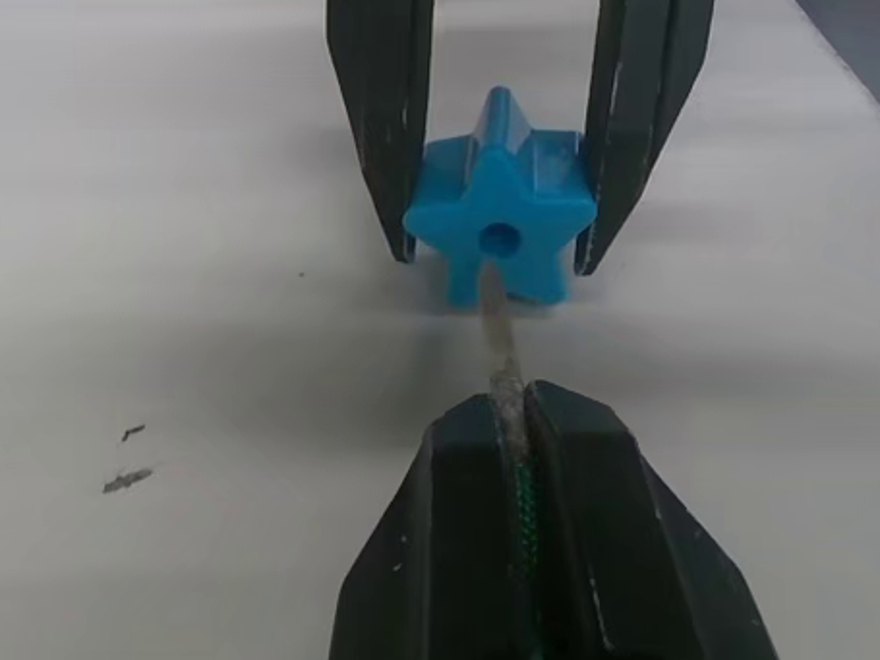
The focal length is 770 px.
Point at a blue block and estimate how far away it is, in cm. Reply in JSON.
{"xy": [503, 192], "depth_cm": 12.6}
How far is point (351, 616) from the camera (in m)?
0.067
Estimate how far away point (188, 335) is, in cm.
14.2
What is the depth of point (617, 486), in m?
0.072
